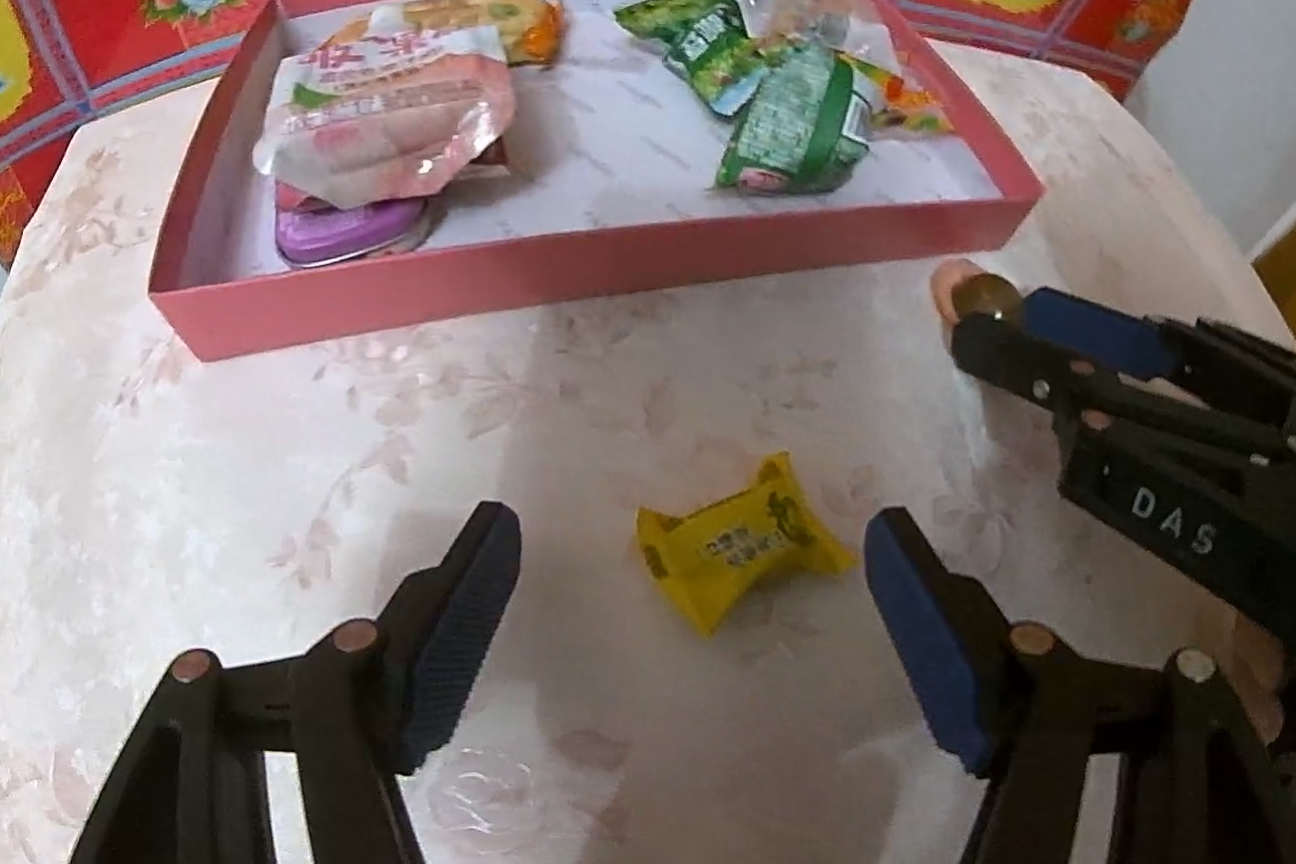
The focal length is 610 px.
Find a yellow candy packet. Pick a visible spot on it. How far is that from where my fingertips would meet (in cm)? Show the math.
Where the fingertips would meet: pixel (687, 510), depth: about 13.1 cm
Yellow candy packet: pixel (705, 556), depth: about 12.1 cm
Forward = object depth - fingertip depth = 12.1 - 13.1 = -1.0 cm
Right of the fingertips: about 0.4 cm
Down from the fingertips: about 0.8 cm
Total distance = sqrt(forward^2 + right^2 + down^2) = sqrt((-1.0)^2 + 0.4^2 + 0.8^2) = 1.3 cm
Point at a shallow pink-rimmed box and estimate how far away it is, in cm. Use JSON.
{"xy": [727, 232], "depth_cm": 15.6}
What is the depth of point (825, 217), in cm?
16.1
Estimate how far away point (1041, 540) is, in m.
0.152
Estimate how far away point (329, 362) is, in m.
0.145
